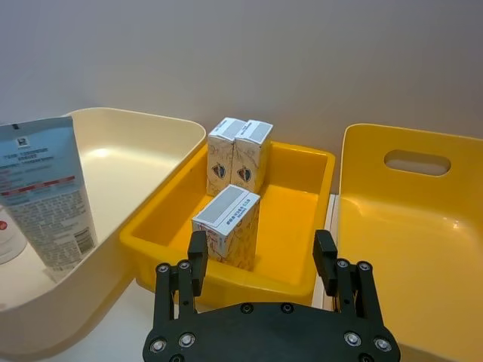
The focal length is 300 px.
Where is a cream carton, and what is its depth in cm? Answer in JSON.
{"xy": [229, 219], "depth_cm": 24.6}
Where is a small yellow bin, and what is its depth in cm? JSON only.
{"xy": [294, 194], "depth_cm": 44.3}
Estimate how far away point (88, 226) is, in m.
0.281
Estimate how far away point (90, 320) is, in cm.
27.3
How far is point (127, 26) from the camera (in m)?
0.420
